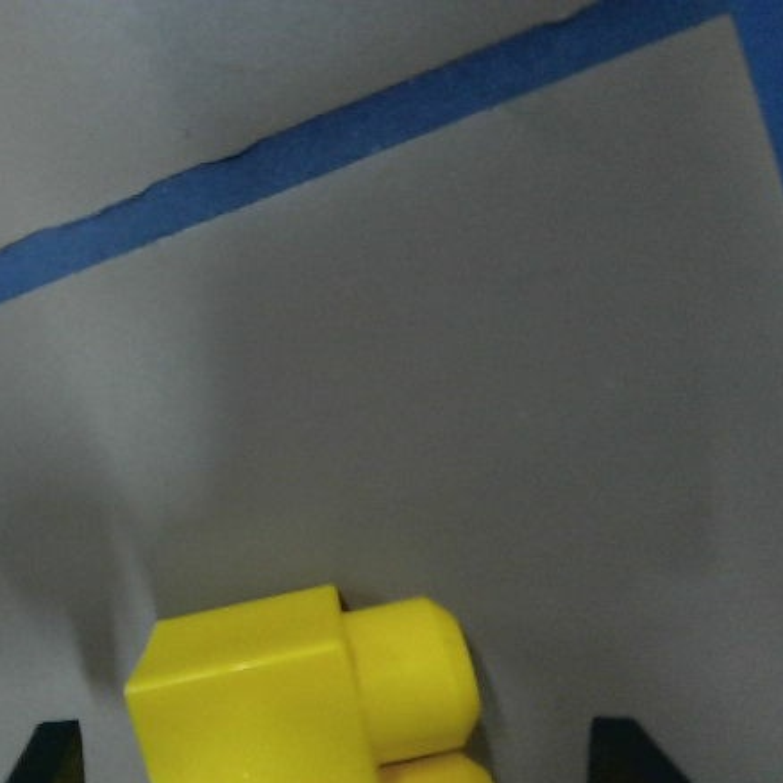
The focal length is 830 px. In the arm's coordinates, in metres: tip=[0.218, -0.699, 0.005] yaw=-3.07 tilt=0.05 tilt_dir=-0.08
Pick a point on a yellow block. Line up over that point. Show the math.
Yellow block: at (272, 733)
Spot straight below the gripper: (340, 729)
Error right in the picture ≈ -0.011 m
Error up in the picture ≈ 0.010 m
Picture right, in the arm's axes = (cos(yaw), sin(yaw)) = (cos(-3.07), sin(-3.07)) = (-0.997, -0.072)
Picture up, in the arm's axes = (-sin(yaw), cos(yaw)) = (0.072, -0.997)
Move = error right · picture right + error up · picture up = -0.011 · (-0.997, -0.072) + 0.010 · (0.072, -0.997) = (0.012, -0.009) m
Target = tip + move = (0.218, -0.699) + (0.012, -0.009) = (0.230, -0.708) m
Length of the move = √(0.012² + (-0.009)²) = 0.015 m
Lined up before moving (within 0.02 m)? 0.015 < 0.02, so yes
